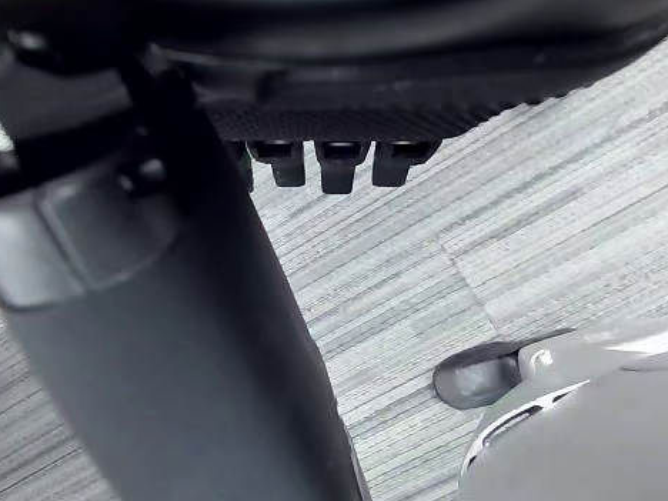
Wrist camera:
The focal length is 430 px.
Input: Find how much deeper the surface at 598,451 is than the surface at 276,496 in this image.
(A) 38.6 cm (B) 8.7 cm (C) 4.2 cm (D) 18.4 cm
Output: (B) 8.7 cm
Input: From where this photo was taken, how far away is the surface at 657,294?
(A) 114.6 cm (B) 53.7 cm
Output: (B) 53.7 cm
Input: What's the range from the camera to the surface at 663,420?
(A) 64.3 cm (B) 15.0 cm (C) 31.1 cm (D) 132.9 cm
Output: (B) 15.0 cm
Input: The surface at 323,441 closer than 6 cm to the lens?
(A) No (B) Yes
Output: (A) No
